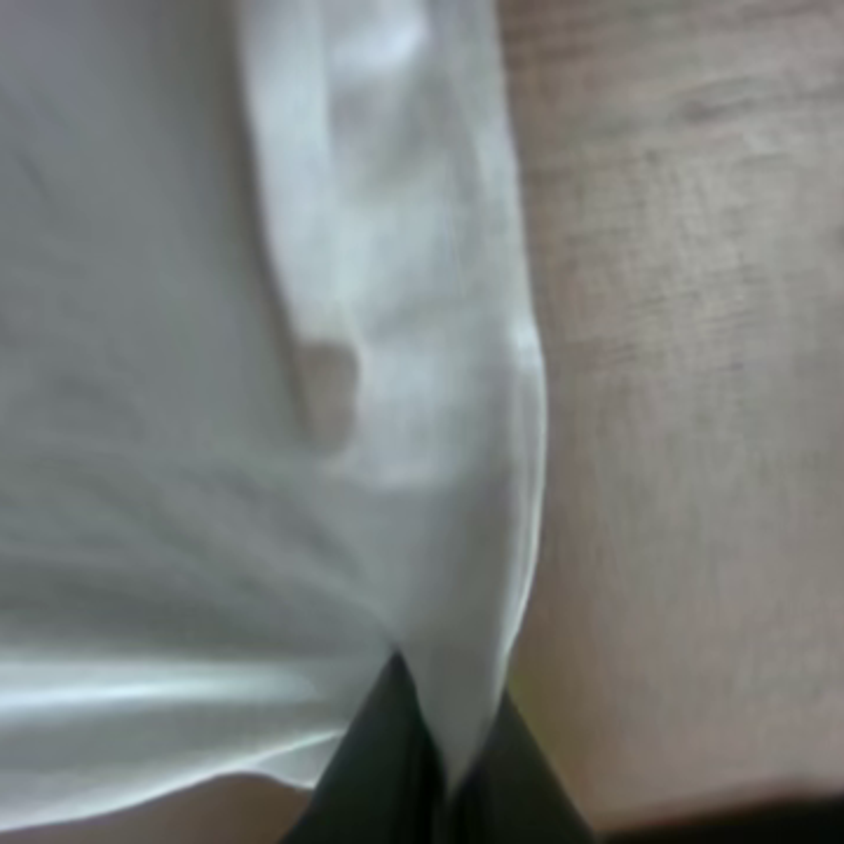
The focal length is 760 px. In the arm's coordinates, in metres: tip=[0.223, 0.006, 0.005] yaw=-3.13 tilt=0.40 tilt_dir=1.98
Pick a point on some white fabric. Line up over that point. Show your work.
White fabric: pixel (101, 484)
Going straight down, the gripper lands at: (420, 607)
Error right in the picture ≈ -0.035 m
Error up in the picture ≈ 0.028 m
Picture right, in the arm's axes = (cos(yaw), sin(yaw)) = (cos(-3.13), sin(-3.13)) = (-1.000, -0.012)
Picture up, in the arm's axes = (-sin(yaw), cos(yaw)) = (0.012, -1.000)
Move = error right × picture right + error up × picture up = -0.035 × (-1.000, -0.012) + 0.028 × (0.012, -1.000) = (0.035, -0.028) m
Goal = tip + move = (0.223, 0.006) + (0.035, -0.028) = (0.258, -0.022) m
Distance to move = √(0.035² + (-0.028)²) = 0.045 m
Lined up before moving (within 0.02 m)? 0.045 ≥ 0.02, so no
